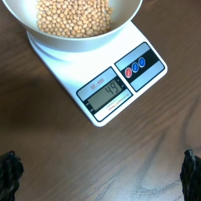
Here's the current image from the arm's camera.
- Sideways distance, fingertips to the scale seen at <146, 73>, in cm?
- Right by 6.9cm.
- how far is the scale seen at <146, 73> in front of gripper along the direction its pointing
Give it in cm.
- 20.6cm.
